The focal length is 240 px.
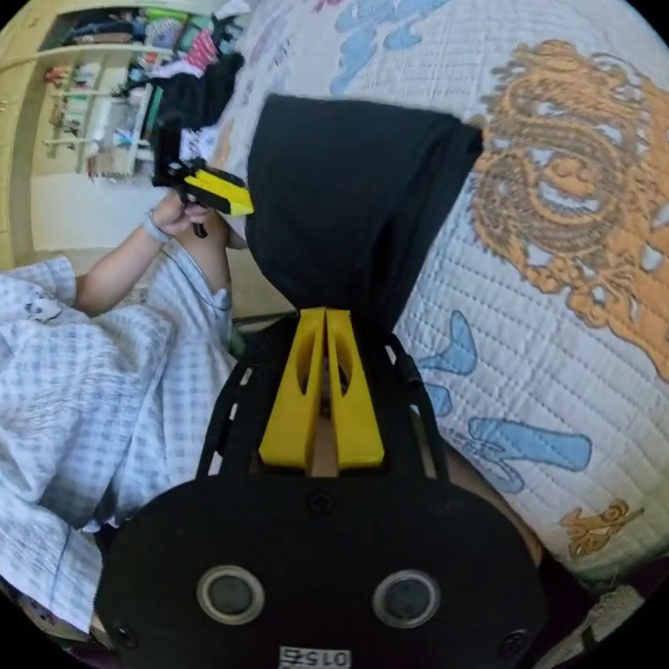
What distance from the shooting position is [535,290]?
8.7cm

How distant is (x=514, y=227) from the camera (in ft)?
0.29

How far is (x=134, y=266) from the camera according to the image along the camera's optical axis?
0.31 m

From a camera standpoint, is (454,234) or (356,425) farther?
(454,234)

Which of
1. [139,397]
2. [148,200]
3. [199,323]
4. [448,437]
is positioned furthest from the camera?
[148,200]

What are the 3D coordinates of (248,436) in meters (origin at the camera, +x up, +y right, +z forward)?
(-0.030, -0.025, 0.064)

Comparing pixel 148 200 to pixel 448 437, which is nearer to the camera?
pixel 448 437

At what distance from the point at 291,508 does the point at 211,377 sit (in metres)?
0.28

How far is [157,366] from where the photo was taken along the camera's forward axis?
25.0 cm

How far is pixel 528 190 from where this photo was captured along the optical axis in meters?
0.08

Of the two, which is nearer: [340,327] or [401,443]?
[401,443]

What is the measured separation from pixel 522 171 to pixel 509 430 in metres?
0.13

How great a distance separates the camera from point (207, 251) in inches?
17.82

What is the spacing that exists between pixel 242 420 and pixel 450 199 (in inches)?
5.47

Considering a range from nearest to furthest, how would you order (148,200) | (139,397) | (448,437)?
1. (448,437)
2. (139,397)
3. (148,200)

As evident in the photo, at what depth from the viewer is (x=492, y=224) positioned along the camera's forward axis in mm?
96

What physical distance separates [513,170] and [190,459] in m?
0.34

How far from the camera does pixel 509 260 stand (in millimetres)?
94

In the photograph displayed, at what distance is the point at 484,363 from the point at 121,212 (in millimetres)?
3136

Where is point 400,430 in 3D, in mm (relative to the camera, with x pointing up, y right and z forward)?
(-29, 20, 68)

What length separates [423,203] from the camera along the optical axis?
0.12 metres

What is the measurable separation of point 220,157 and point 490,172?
0.54 m

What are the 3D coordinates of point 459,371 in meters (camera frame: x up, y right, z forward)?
(-0.021, 0.068, 0.122)
